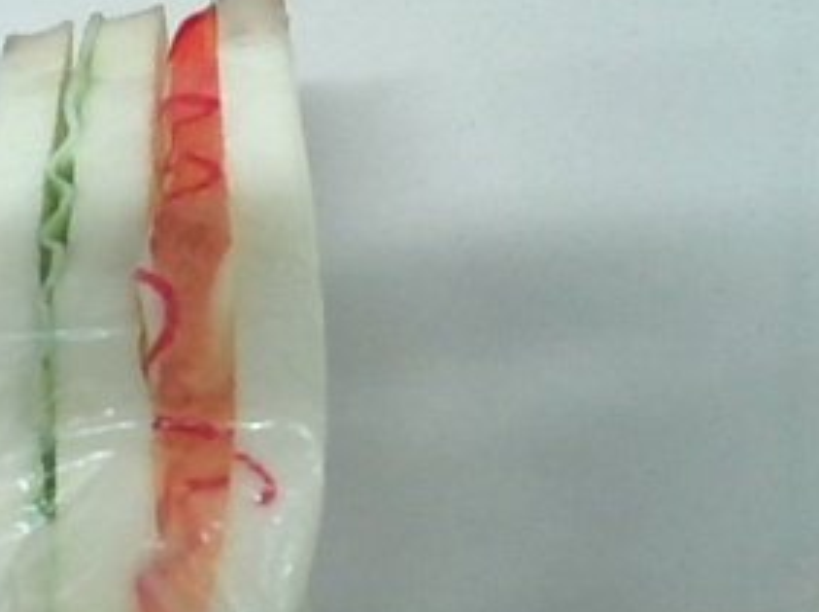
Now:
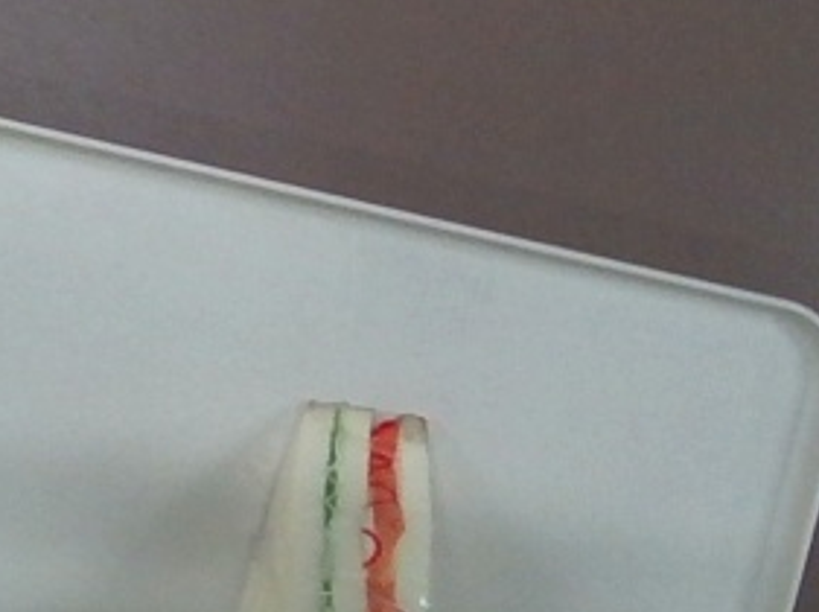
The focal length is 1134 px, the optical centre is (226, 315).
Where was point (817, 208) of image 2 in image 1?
out of view
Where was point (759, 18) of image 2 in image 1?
out of view
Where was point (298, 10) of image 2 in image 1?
out of view
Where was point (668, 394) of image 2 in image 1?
out of view
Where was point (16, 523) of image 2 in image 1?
out of view
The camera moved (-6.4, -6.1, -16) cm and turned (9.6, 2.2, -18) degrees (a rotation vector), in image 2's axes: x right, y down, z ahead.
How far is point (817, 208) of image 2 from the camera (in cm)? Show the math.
In image 1: out of view, so can't triangulate
Depth by eye ≈ 43.9 cm
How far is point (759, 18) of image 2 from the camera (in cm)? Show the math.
In image 1: out of view, so can't triangulate
Depth by eye ≈ 43.3 cm
